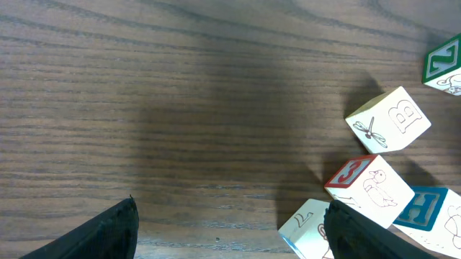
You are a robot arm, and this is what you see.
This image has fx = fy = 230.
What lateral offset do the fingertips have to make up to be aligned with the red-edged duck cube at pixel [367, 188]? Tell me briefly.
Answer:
From here, 7.8 centimeters right.
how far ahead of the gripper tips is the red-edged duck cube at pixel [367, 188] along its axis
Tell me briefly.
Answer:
Roughly 3.4 centimeters.
